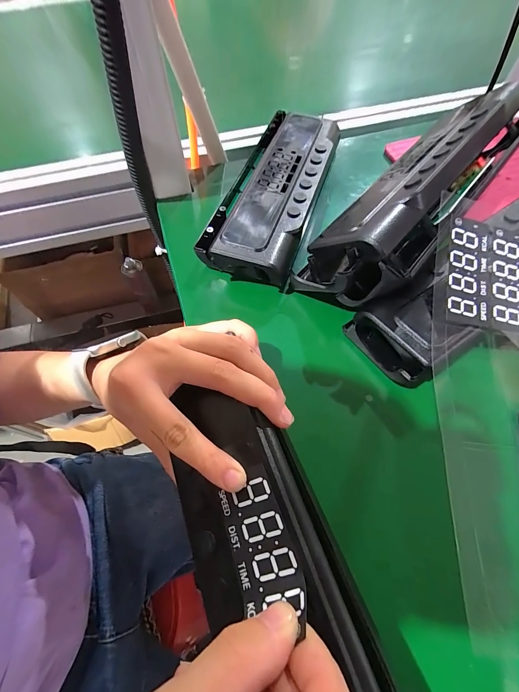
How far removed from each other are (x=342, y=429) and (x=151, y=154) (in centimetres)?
31.4

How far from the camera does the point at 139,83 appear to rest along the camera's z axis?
25.8cm

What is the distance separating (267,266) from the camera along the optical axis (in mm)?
243

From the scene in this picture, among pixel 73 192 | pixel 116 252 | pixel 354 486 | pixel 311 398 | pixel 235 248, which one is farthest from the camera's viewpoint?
pixel 116 252

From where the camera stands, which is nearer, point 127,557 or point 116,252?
point 127,557

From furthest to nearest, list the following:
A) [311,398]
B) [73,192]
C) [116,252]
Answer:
1. [116,252]
2. [73,192]
3. [311,398]

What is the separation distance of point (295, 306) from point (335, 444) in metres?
0.12

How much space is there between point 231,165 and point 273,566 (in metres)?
0.40

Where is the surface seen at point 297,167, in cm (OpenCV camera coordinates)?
(3.7, -17.0, 30.9)

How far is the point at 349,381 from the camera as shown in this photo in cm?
22.0

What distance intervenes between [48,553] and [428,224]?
0.45 metres

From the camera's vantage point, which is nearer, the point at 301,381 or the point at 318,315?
the point at 301,381

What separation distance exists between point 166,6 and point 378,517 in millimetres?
429

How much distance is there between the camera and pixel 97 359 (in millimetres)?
215

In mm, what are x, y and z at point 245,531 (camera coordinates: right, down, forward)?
(-7, 95, 134)

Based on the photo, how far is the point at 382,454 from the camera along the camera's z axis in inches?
7.53

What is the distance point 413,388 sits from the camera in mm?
217

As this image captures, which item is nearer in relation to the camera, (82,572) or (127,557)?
(82,572)

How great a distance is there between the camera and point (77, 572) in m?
0.27

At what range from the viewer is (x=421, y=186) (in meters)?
0.23

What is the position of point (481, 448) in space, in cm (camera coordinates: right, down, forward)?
(15.5, 7.4, 19.8)

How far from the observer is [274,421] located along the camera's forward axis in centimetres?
15.8

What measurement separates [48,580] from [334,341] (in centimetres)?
34.3
